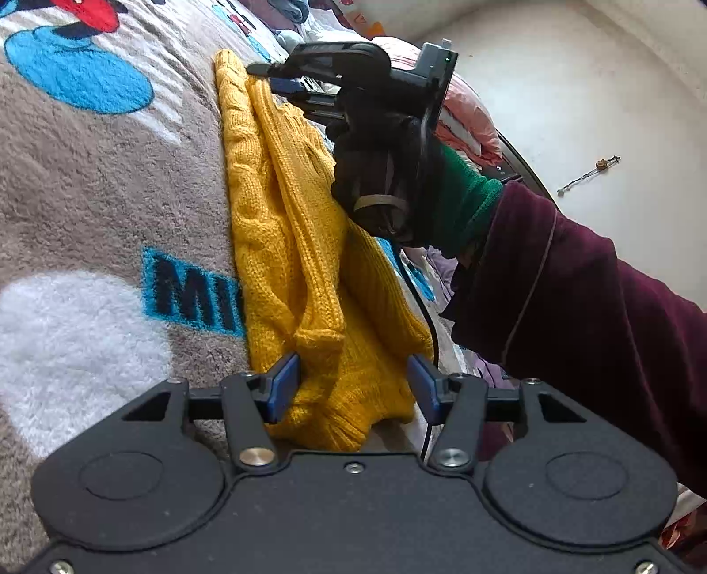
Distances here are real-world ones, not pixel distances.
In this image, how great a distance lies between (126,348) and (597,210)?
1.56 meters

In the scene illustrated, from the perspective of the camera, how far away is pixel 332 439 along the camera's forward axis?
0.486 ft

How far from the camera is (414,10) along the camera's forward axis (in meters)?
1.46

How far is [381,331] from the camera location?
0.26 meters

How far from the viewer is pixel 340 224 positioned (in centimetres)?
22.5

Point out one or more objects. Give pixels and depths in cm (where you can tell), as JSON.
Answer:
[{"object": "mustard-yellow cable-knit sweater", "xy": [283, 247]}, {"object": "plush brown Mickey Mouse blanket", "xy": [102, 186], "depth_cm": 10.5}]

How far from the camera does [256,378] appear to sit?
10.3 centimetres

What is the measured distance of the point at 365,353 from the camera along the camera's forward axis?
0.22 m

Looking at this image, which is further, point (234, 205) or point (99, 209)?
point (234, 205)

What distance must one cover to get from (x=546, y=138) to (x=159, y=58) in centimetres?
160.3

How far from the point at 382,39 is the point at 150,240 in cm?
141.5

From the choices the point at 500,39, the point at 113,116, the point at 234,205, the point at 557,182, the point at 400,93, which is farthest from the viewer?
the point at 500,39

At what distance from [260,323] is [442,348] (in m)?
0.40

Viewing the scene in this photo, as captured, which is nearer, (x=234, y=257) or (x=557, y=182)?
(x=234, y=257)

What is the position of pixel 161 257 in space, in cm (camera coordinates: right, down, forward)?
(-8.4, -1.2, 12.4)

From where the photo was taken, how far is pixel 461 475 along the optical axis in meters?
0.05

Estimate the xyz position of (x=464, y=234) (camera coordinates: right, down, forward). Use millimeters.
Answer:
(79, -37, 229)

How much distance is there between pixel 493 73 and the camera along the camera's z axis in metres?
1.43
